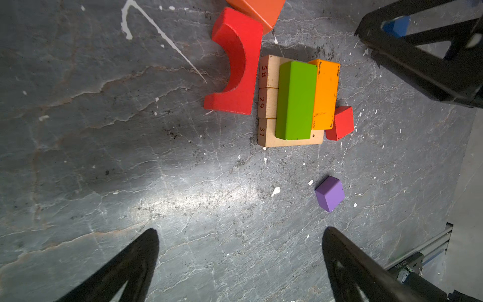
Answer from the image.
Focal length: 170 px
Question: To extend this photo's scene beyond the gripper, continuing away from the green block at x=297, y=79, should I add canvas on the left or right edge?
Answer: left

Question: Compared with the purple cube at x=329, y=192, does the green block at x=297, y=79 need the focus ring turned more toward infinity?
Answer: no

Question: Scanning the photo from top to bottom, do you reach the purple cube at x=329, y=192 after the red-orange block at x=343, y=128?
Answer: yes

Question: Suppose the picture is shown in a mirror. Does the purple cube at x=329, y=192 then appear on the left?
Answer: yes

